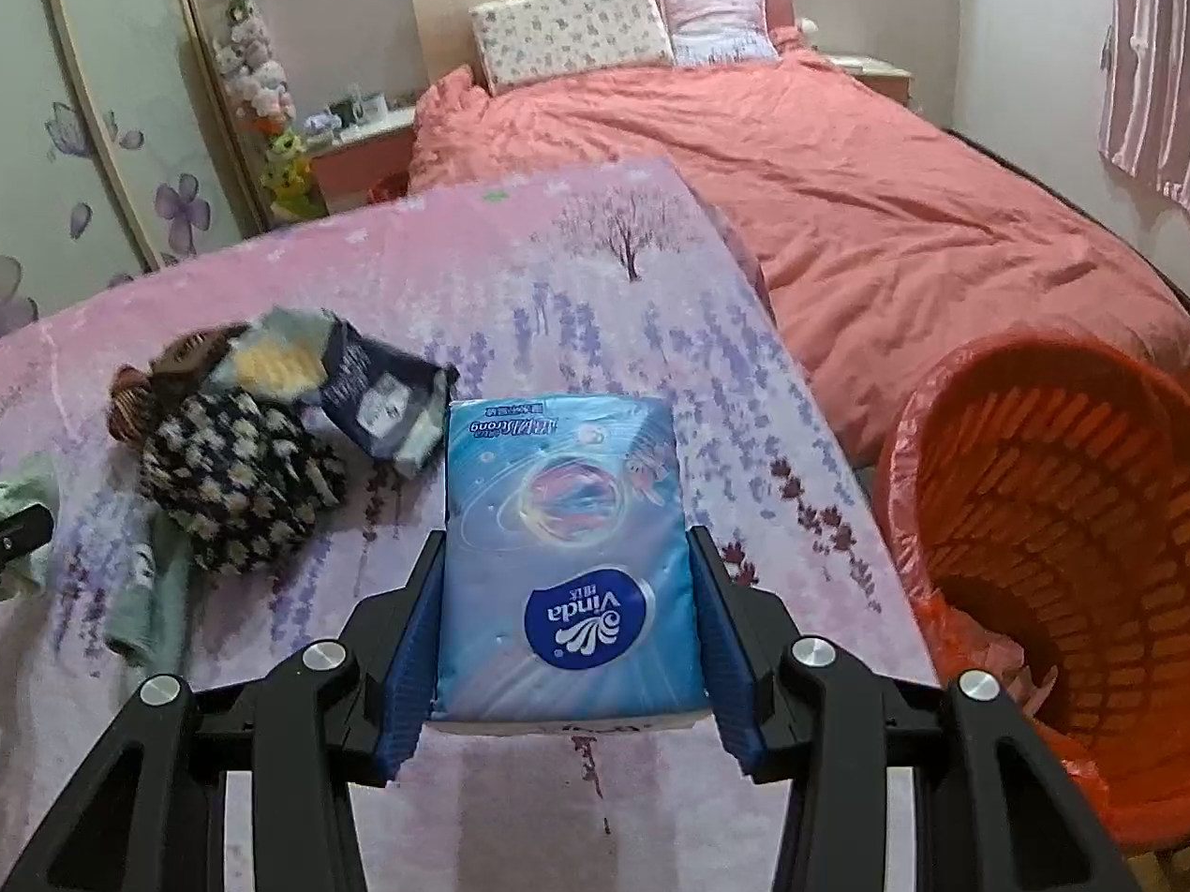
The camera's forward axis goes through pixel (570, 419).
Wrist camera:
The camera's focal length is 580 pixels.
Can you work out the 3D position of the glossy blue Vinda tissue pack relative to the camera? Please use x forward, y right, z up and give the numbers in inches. (4.2, 0.0, -1.0)
